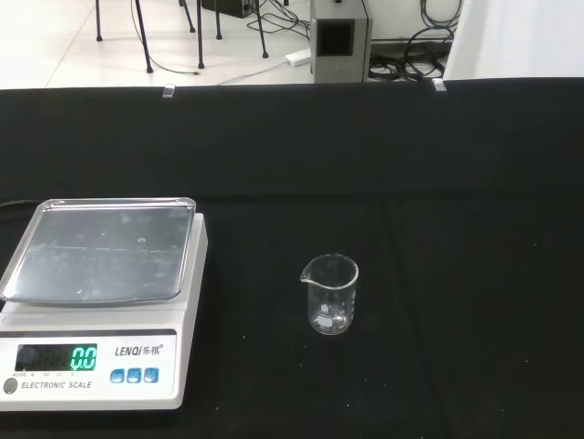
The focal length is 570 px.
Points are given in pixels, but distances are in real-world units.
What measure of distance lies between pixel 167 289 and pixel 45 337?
4.89 inches

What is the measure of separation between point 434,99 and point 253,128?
0.334 metres

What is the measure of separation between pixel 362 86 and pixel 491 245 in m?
0.448

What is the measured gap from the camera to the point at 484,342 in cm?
61.2

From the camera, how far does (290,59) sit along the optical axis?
2865 mm

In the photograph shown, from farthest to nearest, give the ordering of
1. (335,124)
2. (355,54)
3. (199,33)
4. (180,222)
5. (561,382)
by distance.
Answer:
(199,33) > (355,54) > (335,124) > (180,222) > (561,382)

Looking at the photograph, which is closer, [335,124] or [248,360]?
[248,360]

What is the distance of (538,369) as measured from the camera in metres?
0.587

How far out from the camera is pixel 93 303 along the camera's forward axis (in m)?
0.565

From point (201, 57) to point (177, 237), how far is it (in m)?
2.421

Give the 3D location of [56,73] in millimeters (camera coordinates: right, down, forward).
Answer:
(-1138, -708, 2765)

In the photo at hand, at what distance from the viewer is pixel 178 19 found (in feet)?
10.797

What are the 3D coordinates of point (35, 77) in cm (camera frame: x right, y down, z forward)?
(-121.7, -67.5, 272.1)

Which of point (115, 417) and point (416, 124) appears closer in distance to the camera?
point (115, 417)

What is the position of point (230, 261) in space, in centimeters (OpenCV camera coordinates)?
(-7.6, 5.3, 70.5)

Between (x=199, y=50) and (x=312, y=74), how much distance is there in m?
0.610

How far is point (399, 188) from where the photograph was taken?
0.819 metres

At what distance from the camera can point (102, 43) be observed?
3028mm

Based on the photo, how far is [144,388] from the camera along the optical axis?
1.765 feet

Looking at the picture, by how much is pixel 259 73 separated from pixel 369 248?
2218mm

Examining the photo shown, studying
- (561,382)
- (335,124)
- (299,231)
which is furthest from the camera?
(335,124)

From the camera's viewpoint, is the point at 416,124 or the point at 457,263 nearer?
the point at 457,263

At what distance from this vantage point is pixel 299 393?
564mm
